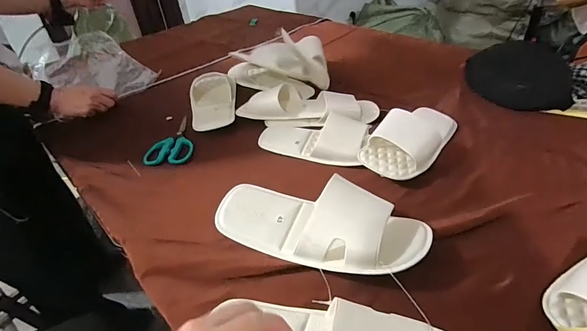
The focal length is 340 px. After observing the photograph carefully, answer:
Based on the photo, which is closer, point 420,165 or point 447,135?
point 420,165

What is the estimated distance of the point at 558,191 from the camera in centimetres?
50.1

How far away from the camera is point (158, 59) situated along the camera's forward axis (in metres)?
1.163

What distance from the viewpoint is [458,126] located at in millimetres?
648

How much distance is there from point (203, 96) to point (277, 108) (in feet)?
0.791

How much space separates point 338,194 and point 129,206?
1.257 feet

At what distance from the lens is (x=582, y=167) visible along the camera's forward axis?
0.532 m

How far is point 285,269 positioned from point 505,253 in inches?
10.91

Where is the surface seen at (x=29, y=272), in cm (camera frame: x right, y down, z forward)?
(-89.6, 36.2, 115.3)

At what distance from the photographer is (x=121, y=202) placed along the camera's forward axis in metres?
0.593

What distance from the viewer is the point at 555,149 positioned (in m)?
0.572

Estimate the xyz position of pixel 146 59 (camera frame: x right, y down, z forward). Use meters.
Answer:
(-0.492, -0.354, 1.144)

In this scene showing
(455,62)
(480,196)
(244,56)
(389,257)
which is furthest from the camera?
(455,62)

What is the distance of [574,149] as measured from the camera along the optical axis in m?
0.563

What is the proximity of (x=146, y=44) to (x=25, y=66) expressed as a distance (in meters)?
0.369

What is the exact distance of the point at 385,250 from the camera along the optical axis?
0.402 m

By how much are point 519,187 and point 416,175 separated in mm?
154

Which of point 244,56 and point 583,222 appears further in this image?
point 244,56

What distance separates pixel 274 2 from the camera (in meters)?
1.961

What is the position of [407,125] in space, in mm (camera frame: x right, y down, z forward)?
(188, -67, 562)

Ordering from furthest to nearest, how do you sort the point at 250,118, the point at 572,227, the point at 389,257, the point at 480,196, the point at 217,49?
the point at 217,49, the point at 250,118, the point at 480,196, the point at 572,227, the point at 389,257

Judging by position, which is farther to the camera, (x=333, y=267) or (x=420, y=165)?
(x=420, y=165)

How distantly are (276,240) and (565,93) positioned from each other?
0.611m
